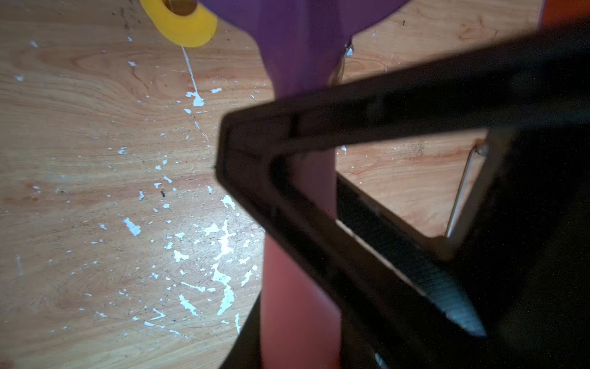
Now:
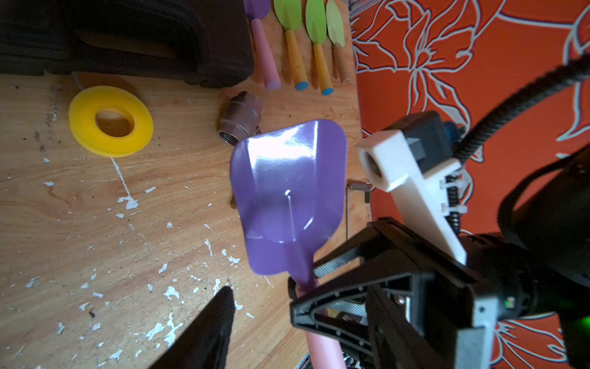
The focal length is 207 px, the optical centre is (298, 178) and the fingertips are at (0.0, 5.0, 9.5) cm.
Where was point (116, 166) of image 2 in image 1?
[186, 57]
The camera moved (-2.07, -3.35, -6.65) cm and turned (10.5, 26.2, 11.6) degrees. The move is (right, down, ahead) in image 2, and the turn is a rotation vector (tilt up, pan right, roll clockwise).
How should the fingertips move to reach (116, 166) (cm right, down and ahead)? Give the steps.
In image 1: (186, 57)
Lens distortion: small
With the camera's turn undone = (186, 57) rotated by (-10.5, -26.2, -11.6) degrees = (-2, 102)
Parallax in x = -2 - 116 = -118 px
Pixels from centre = -2 - 298 = -300 px
Depth = (focal length · move right - pixels from centre · move ahead) / parallax = (207 · (-2.07) - (-300) · (-6.65)) / (-118) = (-428.49 - 1995) / (-118) = -2423.49 / (-118) = 20.5 cm
Right of the camera = (x - centre x) · depth / focal length = (116 - 298) · 20.5 / 207 = -18.0 cm
Down from the camera = (y - centre y) · depth / focal length = (166 - 178) · 20.5 / 207 = -1.2 cm
Offset = (right, down, depth) - fingertips = (-18.0, -1.2, 20.5) - (0.0, 5.0, 9.5) = (-18.0, -6.2, 11.0) cm
Would closing now pinch that exact spot? no
